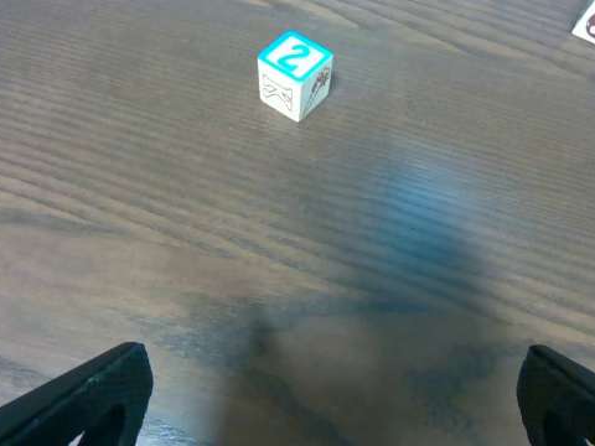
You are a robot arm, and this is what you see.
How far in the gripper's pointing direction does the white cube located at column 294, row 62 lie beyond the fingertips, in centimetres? About 15.1 cm
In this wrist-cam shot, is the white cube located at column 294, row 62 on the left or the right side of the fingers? Left
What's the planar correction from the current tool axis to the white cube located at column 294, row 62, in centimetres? Left by 1.9 cm, up by 5.6 cm
